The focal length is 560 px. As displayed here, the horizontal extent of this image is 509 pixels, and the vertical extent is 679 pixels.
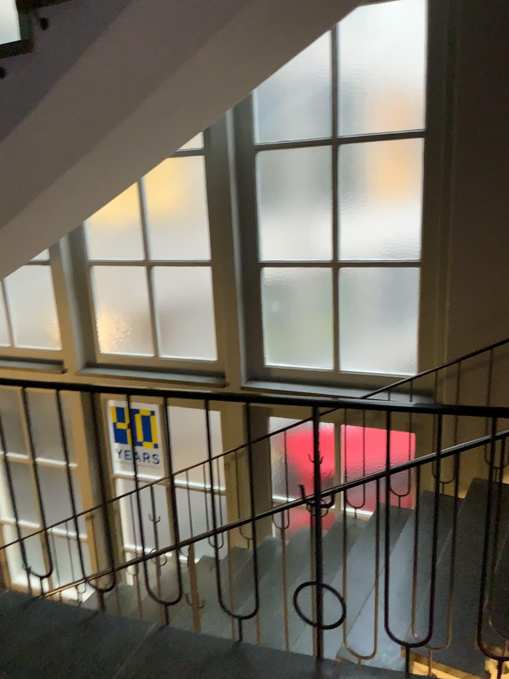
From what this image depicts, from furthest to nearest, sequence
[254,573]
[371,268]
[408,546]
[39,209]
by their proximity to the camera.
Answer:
1. [371,268]
2. [39,209]
3. [408,546]
4. [254,573]

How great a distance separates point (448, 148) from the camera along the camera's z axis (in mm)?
3613

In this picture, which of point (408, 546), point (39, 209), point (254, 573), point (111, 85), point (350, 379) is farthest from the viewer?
point (350, 379)

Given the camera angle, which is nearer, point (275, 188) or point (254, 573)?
point (254, 573)

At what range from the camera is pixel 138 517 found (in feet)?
7.18

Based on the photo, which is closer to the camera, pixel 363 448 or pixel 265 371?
pixel 363 448

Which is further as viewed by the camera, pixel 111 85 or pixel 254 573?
pixel 111 85

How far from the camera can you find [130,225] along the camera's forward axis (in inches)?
190

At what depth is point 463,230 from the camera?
11.9ft

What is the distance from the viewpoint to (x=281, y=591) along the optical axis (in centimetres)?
244

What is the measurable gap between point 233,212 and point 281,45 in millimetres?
1525

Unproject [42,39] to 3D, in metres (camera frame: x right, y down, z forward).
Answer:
(-0.92, -1.28, 2.46)

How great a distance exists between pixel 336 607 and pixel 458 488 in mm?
1254

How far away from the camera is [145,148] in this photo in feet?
10.9

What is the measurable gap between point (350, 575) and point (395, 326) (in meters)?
1.84

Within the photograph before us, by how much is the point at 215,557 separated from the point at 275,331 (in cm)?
257

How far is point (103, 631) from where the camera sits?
2037mm

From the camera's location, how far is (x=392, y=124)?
12.7 ft

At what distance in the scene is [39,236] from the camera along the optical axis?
3.74m

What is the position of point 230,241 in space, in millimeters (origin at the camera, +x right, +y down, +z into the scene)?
(-177, -704, 4367)

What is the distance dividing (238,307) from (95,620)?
2.79 metres

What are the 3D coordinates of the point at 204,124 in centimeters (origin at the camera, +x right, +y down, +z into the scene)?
(-30, -127, 343)

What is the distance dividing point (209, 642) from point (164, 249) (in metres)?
3.38
